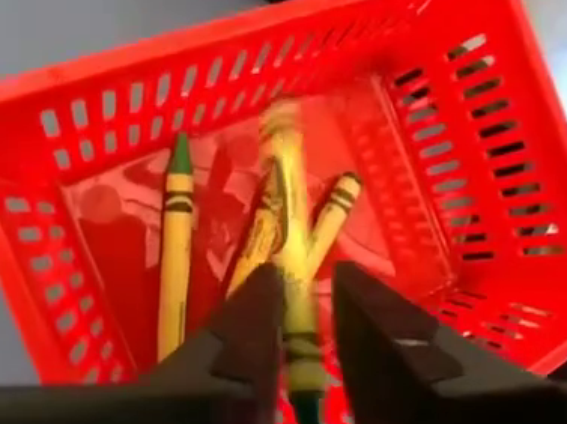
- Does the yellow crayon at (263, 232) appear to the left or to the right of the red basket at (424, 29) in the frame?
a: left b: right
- a: left
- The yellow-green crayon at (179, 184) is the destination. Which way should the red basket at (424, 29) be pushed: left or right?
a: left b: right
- a: left
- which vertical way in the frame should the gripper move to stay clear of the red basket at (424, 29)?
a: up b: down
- b: down
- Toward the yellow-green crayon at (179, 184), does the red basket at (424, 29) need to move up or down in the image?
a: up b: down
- b: down
